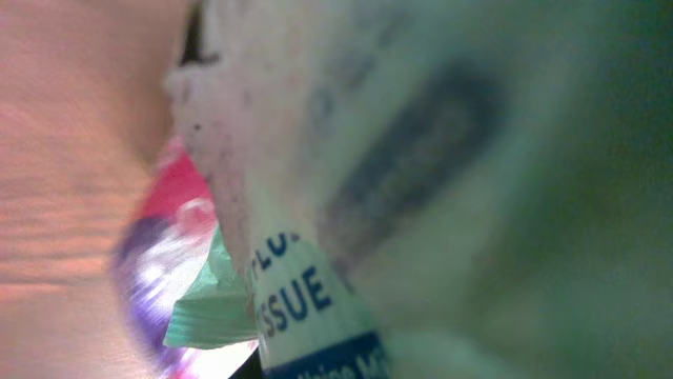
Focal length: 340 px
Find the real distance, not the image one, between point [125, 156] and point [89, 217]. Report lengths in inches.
2.2 inches
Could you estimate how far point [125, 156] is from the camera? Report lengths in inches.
11.3 inches
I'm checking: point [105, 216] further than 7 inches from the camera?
yes
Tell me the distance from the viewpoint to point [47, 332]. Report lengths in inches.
9.9 inches
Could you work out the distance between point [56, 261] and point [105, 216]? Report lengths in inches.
1.8 inches
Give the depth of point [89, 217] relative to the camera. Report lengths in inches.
10.7 inches
